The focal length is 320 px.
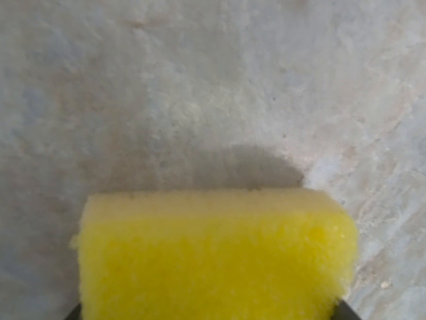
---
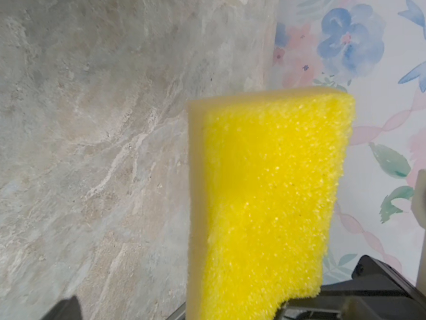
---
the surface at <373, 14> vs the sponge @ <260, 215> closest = the sponge @ <260, 215>
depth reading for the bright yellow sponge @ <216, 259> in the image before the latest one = 3.1 in
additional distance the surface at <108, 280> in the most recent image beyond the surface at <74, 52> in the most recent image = 3.4 in
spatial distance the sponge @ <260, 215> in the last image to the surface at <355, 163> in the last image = 24.9 in
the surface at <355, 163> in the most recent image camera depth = 27.6 in
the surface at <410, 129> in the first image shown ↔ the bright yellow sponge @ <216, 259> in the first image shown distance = 3.3 in
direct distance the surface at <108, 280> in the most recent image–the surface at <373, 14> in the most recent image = 26.8 in
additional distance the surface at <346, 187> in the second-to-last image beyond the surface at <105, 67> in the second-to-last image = 1.5 in
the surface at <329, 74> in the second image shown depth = 28.1 in
